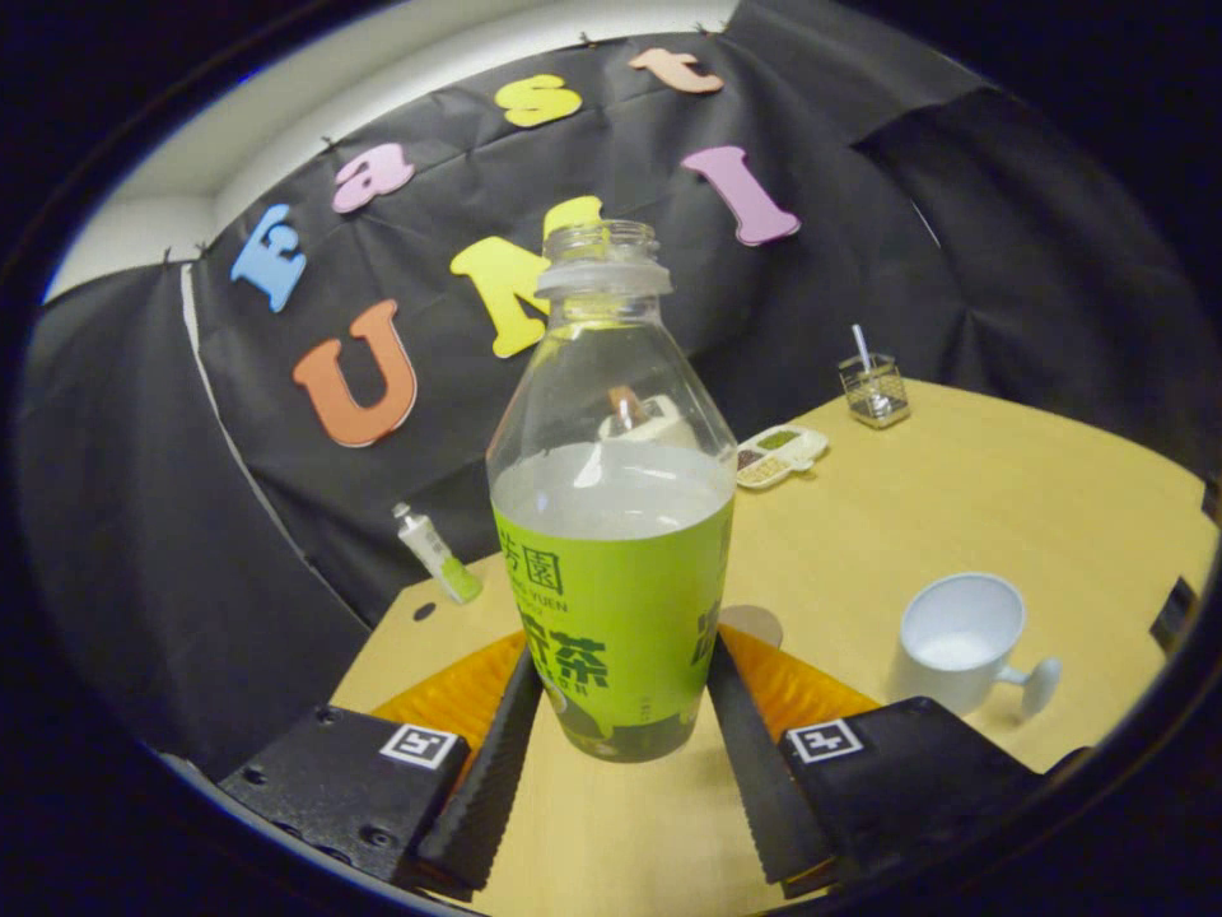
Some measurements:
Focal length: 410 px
Set the gripper width for the bottle at pixel (x=611, y=443): how wide is it?
[a] 0.05 metres
[b] 0.03 metres
=> [a]
Using depth, how far is the small pale round coaster at pixel (x=747, y=619) from the bottle at pixel (x=611, y=443)?
[a] 0.70 metres
[b] 0.33 metres
=> [b]
Between the bottle at pixel (x=611, y=443) and the small pale round coaster, which is further from where the shot was taken?
[a] the small pale round coaster
[b] the bottle
=> [a]
